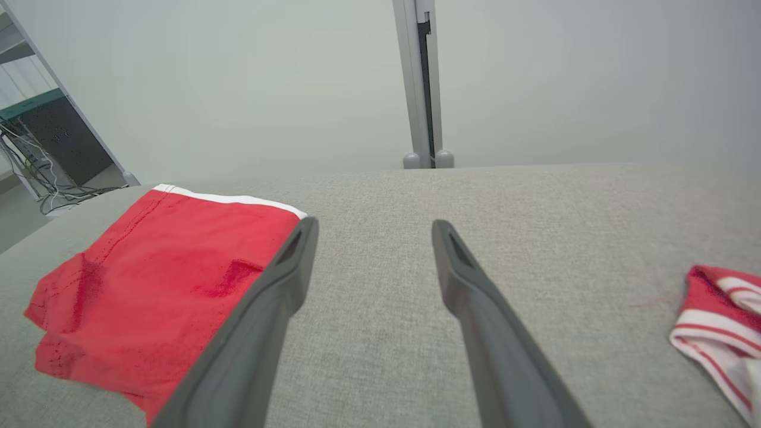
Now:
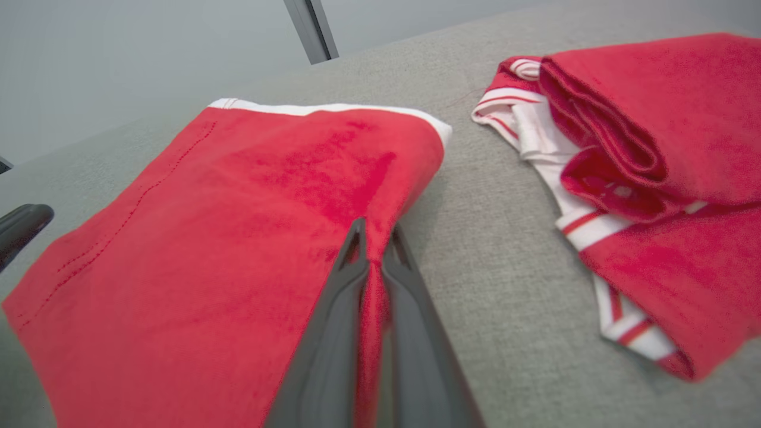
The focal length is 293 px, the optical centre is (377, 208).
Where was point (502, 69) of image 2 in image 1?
[700, 275]
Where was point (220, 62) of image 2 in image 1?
[330, 130]
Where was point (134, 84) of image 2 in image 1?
[249, 132]
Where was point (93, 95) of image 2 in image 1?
[211, 133]
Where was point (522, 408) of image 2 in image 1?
out of view
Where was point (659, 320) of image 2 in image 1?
out of view
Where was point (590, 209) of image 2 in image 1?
out of view
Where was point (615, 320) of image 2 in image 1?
out of view
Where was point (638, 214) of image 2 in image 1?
out of view
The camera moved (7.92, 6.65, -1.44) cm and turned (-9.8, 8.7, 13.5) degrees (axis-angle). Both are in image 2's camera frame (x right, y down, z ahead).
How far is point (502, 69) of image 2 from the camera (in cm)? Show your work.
Same point in image 1: (700, 275)
Lens distortion: too large to triangulate
Depth by eye ≈ 21.2 cm
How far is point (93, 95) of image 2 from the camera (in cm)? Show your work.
Same point in image 1: (211, 133)
Lens distortion: too large to triangulate
Depth by eye ≈ 65.0 cm
